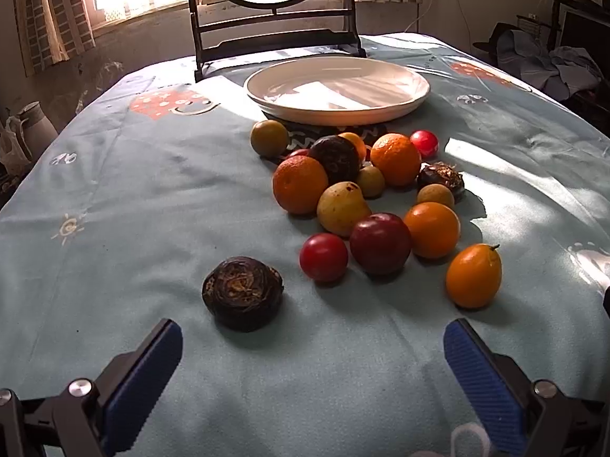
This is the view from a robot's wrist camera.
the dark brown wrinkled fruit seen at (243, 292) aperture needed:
1.8 in
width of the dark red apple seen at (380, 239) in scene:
1.5 in
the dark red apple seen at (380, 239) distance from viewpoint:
7.4 in
